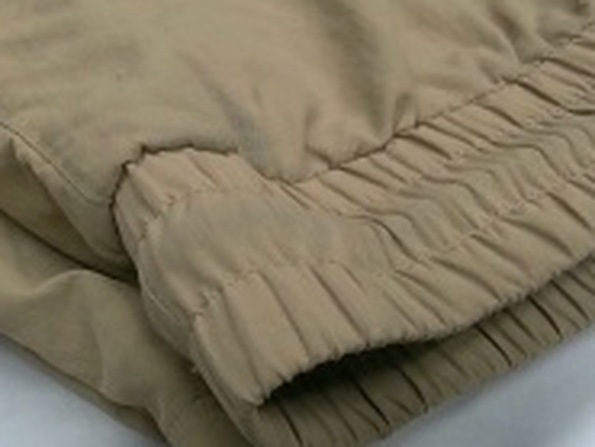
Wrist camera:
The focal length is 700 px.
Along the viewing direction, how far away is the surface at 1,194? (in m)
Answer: 0.146 m
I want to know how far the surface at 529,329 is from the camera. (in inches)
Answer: 5.3 in
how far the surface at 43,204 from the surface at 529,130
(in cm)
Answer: 11.6 cm
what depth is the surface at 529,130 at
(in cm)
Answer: 17.6 cm
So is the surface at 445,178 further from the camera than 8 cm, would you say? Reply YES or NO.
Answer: YES
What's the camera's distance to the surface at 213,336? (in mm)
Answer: 95 mm
